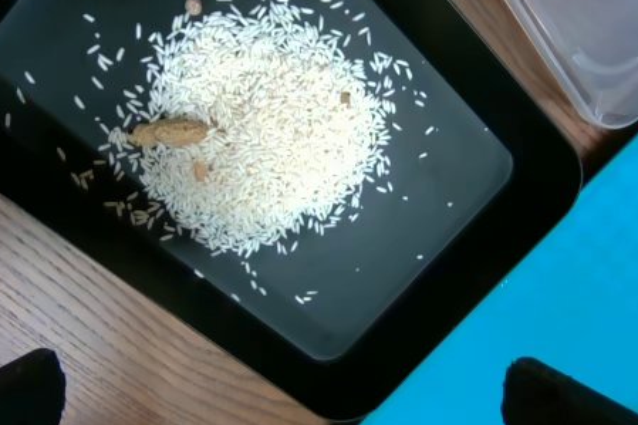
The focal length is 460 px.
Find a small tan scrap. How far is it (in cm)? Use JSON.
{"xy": [175, 132], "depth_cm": 22.6}
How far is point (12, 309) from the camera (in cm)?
24.4
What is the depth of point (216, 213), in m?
0.242
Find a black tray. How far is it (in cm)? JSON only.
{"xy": [336, 350], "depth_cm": 27.7}
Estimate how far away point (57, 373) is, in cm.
9.4
